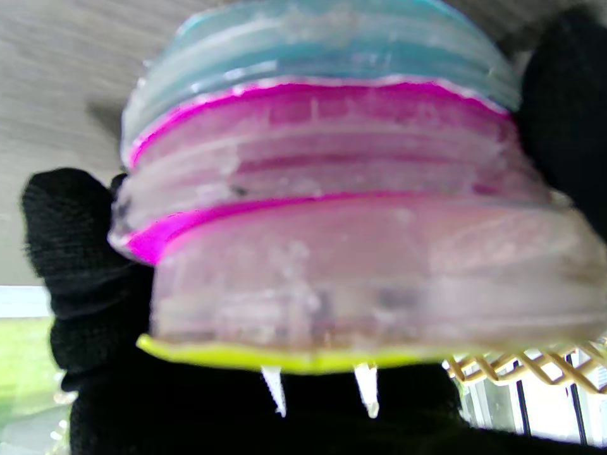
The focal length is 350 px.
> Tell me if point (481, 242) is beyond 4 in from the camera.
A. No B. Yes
A
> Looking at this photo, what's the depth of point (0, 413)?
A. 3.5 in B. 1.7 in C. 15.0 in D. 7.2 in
C
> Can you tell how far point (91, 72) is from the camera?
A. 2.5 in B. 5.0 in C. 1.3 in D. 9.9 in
A
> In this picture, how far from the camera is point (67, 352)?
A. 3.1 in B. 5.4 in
A
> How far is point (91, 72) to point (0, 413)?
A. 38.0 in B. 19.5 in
B
